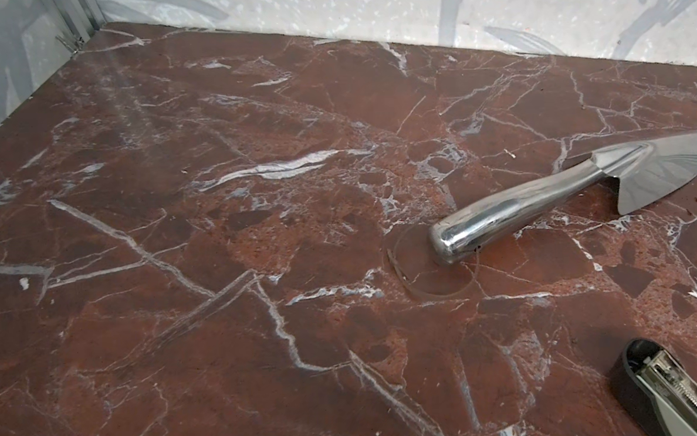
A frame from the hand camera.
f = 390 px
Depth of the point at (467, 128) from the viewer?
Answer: about 32.8 cm
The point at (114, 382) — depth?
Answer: about 22.2 cm
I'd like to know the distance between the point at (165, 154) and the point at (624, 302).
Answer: about 33.5 cm
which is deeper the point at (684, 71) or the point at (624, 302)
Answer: the point at (684, 71)
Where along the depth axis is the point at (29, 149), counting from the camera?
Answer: about 34.5 cm
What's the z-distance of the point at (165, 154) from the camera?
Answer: about 33.1 cm
